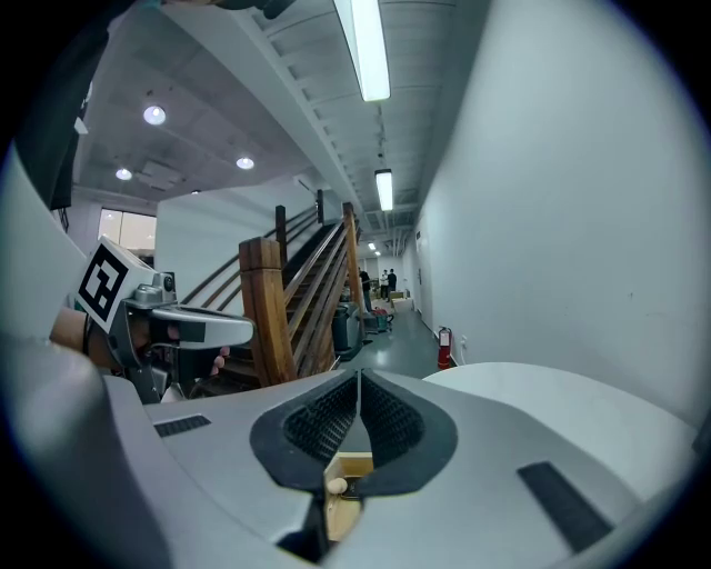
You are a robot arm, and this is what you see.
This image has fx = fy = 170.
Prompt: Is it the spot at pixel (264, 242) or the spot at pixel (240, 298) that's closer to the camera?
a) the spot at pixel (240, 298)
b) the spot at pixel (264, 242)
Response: b

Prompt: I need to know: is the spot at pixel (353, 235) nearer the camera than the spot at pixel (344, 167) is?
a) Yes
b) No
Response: b

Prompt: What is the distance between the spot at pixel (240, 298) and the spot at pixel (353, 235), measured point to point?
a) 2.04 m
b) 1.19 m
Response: a

